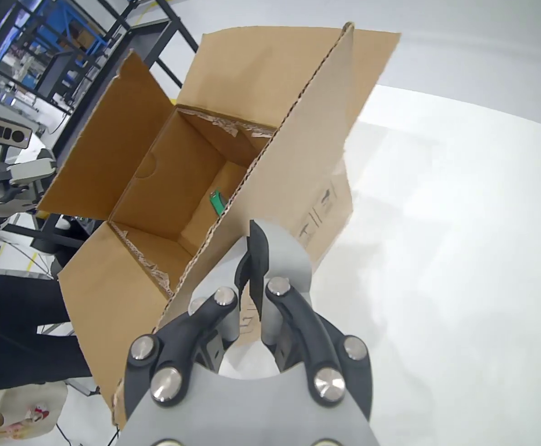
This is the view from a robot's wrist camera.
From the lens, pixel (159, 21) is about 0.637 m away.
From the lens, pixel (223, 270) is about 0.096 m away.
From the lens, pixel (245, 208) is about 0.116 m away.
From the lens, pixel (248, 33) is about 0.292 m away.
